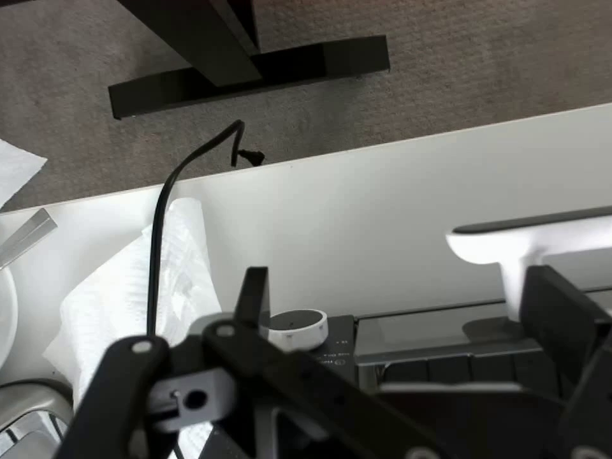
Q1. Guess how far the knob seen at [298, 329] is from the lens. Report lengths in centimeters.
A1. Estimated at 28.7 cm.

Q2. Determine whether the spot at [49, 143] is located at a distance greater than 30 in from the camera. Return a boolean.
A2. True

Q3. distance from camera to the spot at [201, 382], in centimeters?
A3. Roughly 11.3 cm from the viewpoint.

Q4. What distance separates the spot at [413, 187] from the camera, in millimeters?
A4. 365 mm from the camera.

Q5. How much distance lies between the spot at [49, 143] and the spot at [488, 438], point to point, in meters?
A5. They're about 1.351 m apart.

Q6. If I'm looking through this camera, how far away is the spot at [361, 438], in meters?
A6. Around 0.073 m.

